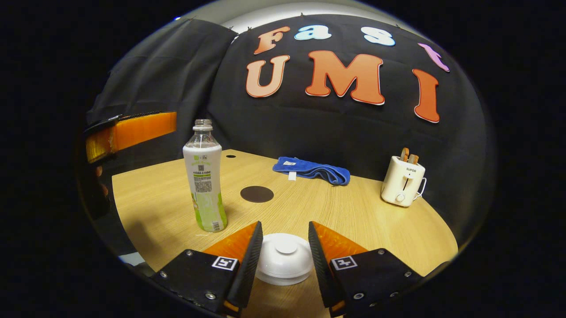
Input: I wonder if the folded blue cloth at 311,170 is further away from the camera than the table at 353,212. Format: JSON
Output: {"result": true}
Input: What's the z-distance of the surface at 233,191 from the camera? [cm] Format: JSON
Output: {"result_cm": 39}
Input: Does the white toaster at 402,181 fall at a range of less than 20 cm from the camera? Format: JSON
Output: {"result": false}
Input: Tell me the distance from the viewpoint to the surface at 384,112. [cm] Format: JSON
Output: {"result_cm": 46}
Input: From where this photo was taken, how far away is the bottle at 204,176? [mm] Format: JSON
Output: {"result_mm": 171}
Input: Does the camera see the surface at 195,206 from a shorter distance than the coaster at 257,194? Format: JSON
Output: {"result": true}
